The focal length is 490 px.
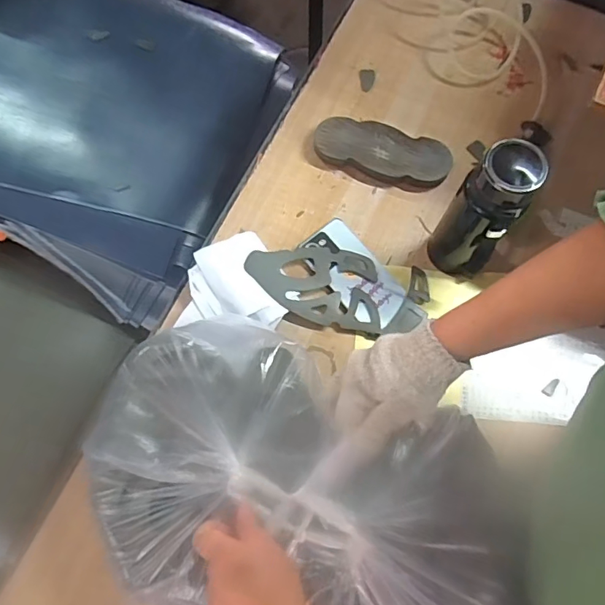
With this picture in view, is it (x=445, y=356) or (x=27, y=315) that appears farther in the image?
(x=27, y=315)

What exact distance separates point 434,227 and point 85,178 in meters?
0.684

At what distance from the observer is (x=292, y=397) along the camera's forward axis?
0.493 meters

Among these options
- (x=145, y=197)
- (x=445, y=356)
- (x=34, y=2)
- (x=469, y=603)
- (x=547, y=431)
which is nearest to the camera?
(x=445, y=356)

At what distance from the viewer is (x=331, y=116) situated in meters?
0.768

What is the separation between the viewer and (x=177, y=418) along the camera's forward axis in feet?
1.598

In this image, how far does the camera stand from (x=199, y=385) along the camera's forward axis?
497 millimetres

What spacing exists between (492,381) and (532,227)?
0.236m

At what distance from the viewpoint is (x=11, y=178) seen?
0.981m

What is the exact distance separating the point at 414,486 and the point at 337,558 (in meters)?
0.098

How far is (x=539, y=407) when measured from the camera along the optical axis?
0.650 meters

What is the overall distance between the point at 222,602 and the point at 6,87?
1105 mm

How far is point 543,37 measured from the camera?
32.24 inches

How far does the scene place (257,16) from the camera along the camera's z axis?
1.872 m

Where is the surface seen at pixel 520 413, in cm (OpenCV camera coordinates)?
(29.1, 14.7, 65.6)

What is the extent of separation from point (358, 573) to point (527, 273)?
1.002 feet

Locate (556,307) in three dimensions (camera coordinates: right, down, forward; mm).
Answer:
(197, 4, 383)

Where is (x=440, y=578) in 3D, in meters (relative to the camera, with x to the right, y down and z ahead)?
(0.128, 0.255, 0.456)

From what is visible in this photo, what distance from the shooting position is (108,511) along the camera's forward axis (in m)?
0.478

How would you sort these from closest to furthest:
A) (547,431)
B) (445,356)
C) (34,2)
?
(445,356) → (547,431) → (34,2)

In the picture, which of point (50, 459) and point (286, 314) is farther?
point (50, 459)

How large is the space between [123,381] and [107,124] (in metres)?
0.696

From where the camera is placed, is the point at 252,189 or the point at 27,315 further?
the point at 27,315
